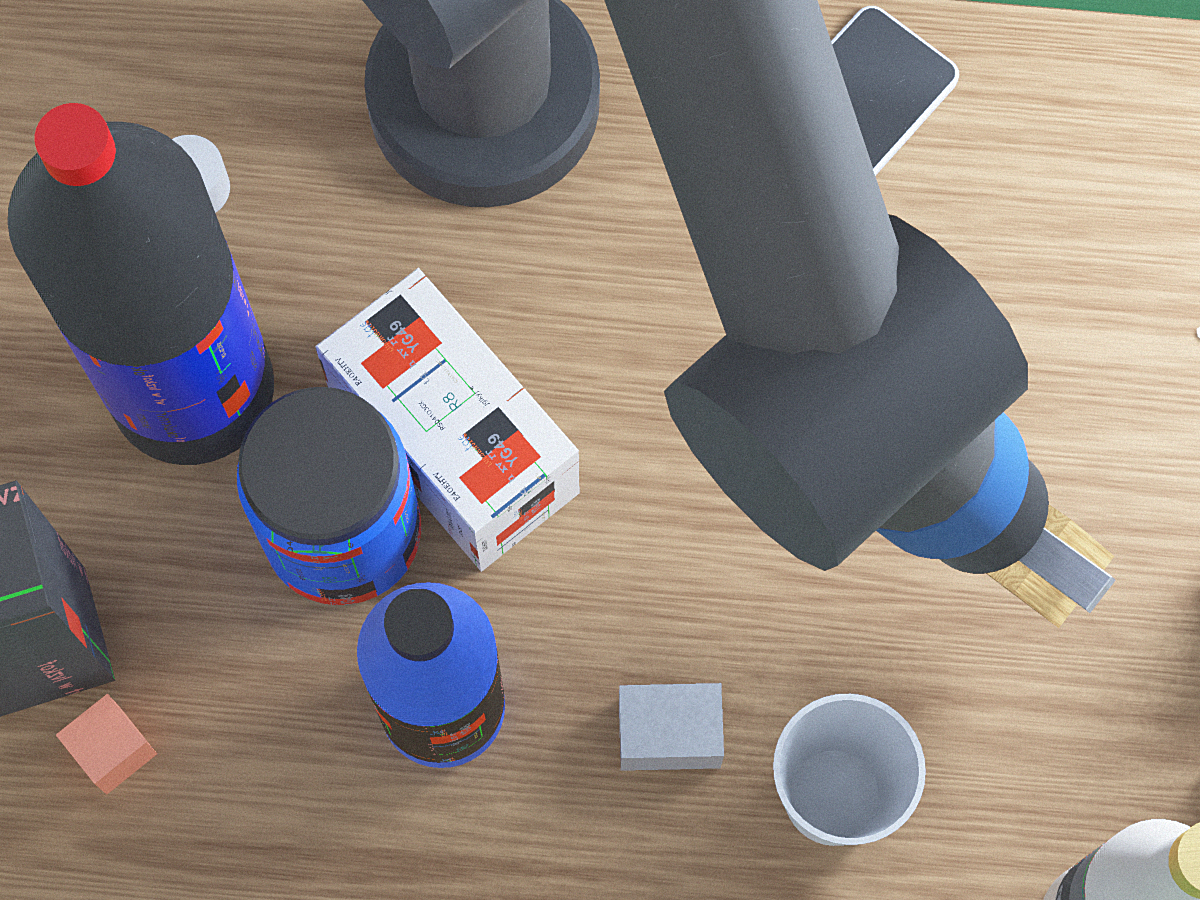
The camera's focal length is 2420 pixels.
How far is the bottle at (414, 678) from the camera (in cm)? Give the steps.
True size ≈ 6.1 cm
Opposite edges: (367, 688), (498, 662)
Size in the image = √((498 - 367)² + (688 - 662)²) = 134 px
Depth = focal length · true size / size in the image = 2420 · 6.1 / 134 = 110.2 cm
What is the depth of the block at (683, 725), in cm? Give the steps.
True size ≈ 5.0 cm
Opposite edges: (620, 727), (722, 725)
Size in the image = √((722 - 620)² + (727 - 725)²) = 102 px
Depth = focal length · true size / size in the image = 2420 · 5.0 / 102 = 118.6 cm
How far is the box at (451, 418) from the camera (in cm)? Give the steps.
True size ≈ 14.3 cm
Opposite edges: (361, 311), (540, 523)
Size in the image = √((540 - 361)² + (523 - 311)²) = 277 px
Depth = focal length · true size / size in the image = 2420 · 14.3 / 277 = 124.9 cm
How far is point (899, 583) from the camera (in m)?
1.251
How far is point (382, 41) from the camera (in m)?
1.305
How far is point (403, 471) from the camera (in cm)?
115.9
